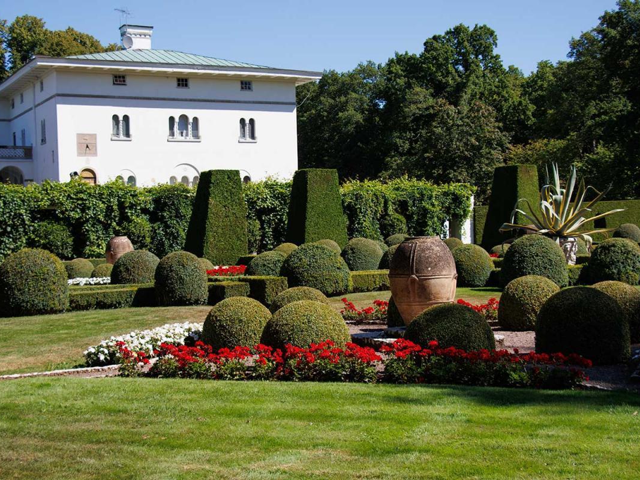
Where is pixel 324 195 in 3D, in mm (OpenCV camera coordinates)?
(141, -1510, 26100)

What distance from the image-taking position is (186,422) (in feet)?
22.3

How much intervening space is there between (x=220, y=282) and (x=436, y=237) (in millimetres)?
7055

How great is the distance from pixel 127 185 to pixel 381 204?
1019cm

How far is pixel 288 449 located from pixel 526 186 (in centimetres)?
2429

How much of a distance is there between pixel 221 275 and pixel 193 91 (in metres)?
26.7

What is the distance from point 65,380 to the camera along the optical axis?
900 cm

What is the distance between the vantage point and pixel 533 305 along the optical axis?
1254 centimetres

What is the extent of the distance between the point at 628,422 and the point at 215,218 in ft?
61.5

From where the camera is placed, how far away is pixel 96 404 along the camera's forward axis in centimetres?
748

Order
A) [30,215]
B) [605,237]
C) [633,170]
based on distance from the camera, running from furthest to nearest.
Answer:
[633,170]
[605,237]
[30,215]

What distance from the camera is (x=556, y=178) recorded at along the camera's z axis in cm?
2279

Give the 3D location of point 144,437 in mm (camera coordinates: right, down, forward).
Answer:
(-1440, 1620, 6305)

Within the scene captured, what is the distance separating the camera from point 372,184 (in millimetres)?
32354

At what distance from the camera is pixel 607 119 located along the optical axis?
138ft

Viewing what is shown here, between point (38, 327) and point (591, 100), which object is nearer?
point (38, 327)

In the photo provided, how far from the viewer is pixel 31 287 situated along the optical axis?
15.6 metres

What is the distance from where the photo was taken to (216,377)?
9176 mm

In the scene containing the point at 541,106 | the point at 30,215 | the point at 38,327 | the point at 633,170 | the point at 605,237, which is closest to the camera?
the point at 38,327

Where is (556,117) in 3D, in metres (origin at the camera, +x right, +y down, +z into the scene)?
(14.32, -7.38, 46.93)

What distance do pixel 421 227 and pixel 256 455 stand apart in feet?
93.5

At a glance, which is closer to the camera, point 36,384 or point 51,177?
point 36,384
